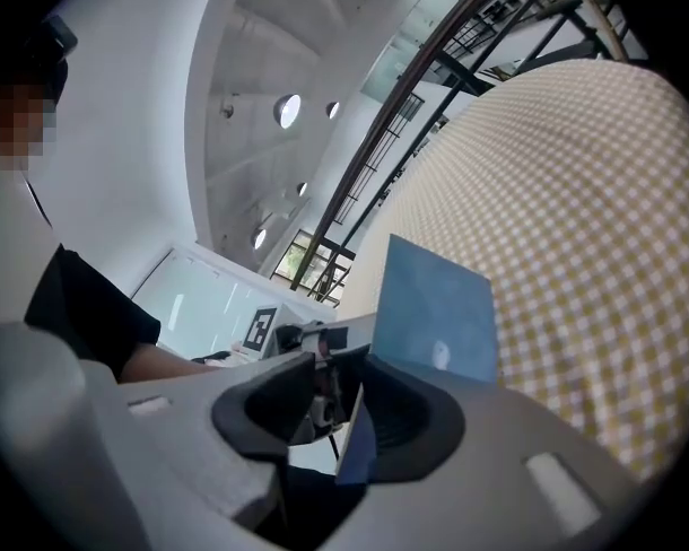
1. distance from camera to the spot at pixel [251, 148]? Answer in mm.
3434 mm
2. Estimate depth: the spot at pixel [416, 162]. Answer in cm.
59.4 cm
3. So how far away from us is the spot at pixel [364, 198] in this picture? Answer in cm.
719.1 cm
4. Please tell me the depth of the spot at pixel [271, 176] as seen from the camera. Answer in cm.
515.1 cm
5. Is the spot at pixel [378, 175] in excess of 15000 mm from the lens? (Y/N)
N
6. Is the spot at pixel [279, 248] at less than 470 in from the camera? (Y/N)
Y
